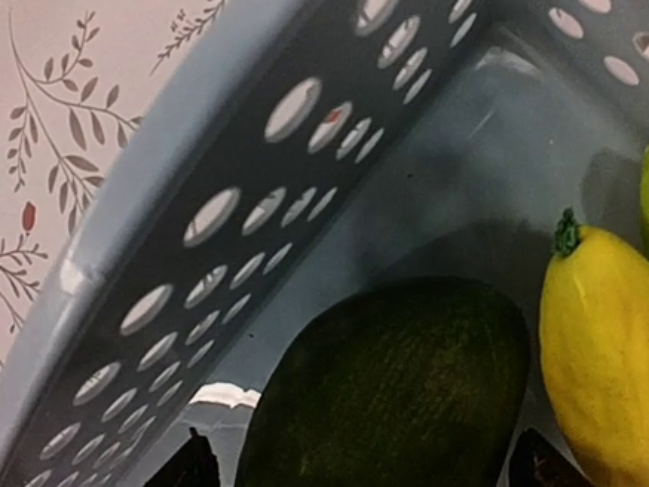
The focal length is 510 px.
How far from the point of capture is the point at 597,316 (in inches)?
2.70

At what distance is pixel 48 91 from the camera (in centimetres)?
13.9

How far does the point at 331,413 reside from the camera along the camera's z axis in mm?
81

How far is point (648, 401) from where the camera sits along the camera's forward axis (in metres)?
0.07

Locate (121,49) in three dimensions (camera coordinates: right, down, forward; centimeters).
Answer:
(-6.0, -5.5, 13.1)

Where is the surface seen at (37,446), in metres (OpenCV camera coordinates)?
(-0.040, 0.028, 0.059)

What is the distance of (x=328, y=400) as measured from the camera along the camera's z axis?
0.270 feet

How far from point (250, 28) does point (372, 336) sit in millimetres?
60

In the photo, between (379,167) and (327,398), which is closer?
(327,398)

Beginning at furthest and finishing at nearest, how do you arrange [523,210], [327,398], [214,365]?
1. [214,365]
2. [523,210]
3. [327,398]

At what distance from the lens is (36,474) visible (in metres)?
0.07

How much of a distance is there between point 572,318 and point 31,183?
15.5 centimetres

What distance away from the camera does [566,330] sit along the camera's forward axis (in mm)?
72

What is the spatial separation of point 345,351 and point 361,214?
0.04 m

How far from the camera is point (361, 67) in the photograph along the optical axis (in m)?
0.06

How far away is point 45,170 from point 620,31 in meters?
0.16

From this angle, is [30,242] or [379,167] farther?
[30,242]

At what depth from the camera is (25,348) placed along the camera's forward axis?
0.154ft

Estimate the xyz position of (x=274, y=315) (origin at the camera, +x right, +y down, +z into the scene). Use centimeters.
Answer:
(-1.3, 1.9, 12.9)

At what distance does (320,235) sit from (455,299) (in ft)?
0.14

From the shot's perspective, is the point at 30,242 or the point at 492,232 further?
the point at 30,242

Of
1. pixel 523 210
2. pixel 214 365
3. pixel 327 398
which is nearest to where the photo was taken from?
pixel 327 398

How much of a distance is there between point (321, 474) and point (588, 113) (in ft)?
0.32
